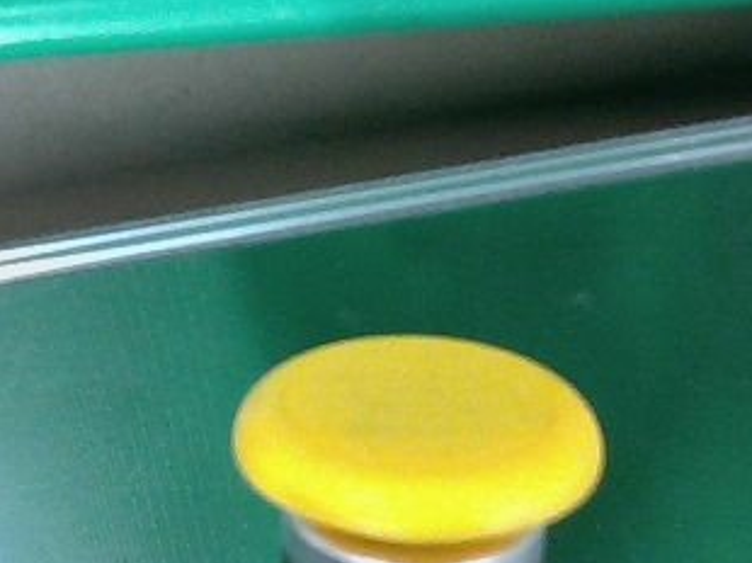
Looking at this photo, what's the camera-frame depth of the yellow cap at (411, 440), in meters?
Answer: 0.131m
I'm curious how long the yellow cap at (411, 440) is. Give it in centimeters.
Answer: 4.5cm
